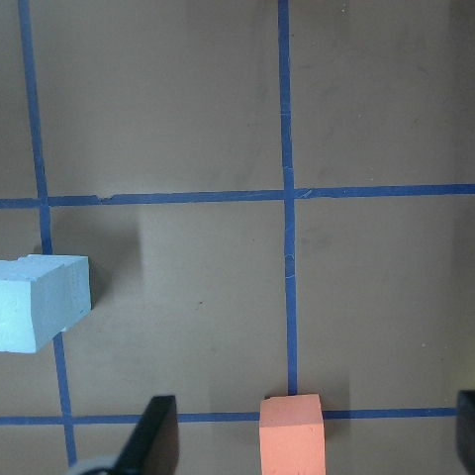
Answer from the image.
Where is the block @ (19, 302) left-right relative to the gripper fingers, and how far?
Answer:
21.8 cm left
Distance the end effector must still advance to draw level with the block @ (19, 302)?
Answer:
20.0 cm
